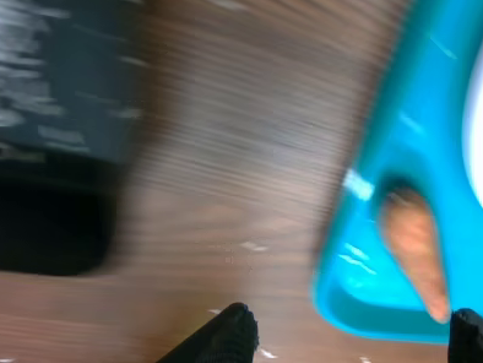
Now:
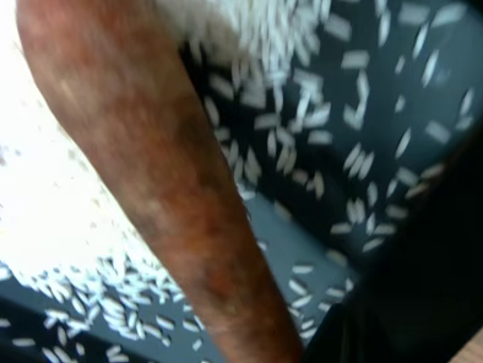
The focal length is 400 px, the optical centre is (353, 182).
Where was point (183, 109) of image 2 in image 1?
moved
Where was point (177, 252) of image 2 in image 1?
moved
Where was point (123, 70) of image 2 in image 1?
moved
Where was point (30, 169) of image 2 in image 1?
out of view
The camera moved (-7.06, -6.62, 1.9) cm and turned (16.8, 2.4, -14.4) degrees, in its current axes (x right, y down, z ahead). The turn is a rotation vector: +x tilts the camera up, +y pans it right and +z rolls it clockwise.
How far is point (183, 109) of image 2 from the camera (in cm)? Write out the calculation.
Match in image 1: it moved, so can't triangulate
Depth by eye ≈ 7.9 cm
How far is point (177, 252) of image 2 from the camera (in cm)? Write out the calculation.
Match in image 1: it moved, so can't triangulate
Depth by eye ≈ 7.8 cm
